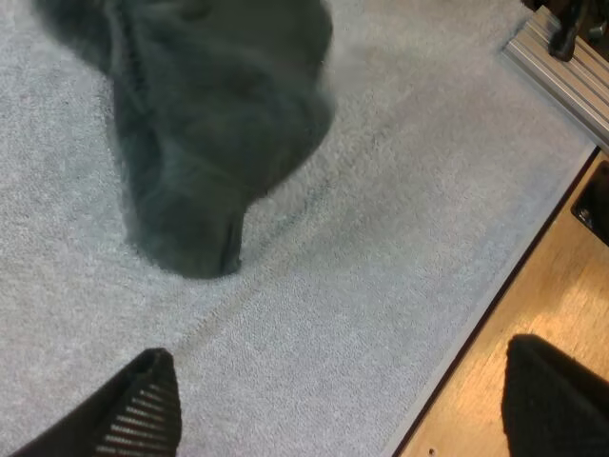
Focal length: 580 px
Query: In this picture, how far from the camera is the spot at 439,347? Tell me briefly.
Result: That's 15.4 in.
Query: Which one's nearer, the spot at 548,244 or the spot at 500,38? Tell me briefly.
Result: The spot at 548,244, it seems.
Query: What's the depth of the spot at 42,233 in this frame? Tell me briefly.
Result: The camera is 13.2 in from the spot at 42,233.
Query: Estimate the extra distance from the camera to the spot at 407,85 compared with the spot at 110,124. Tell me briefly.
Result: The gap is 3.8 in.
